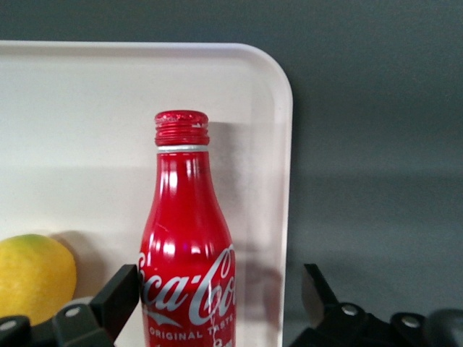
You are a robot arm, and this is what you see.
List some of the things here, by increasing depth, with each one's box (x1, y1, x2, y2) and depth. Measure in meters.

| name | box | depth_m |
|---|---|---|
| red Coca-Cola bottle | [139, 111, 236, 347] | 0.127 |
| yellow lemon | [0, 234, 77, 325] | 0.153 |
| white tray | [0, 41, 292, 347] | 0.183 |

